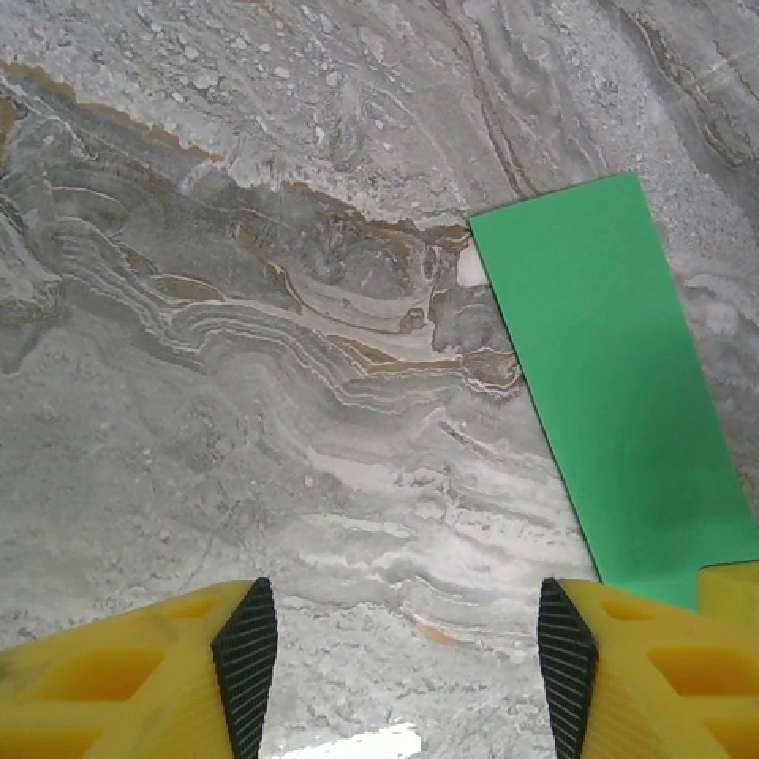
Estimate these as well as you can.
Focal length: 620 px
fingertip move to the green paper sheet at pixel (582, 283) = Right: 6 centimetres; up: 1 centimetre; forward: 15 centimetres.
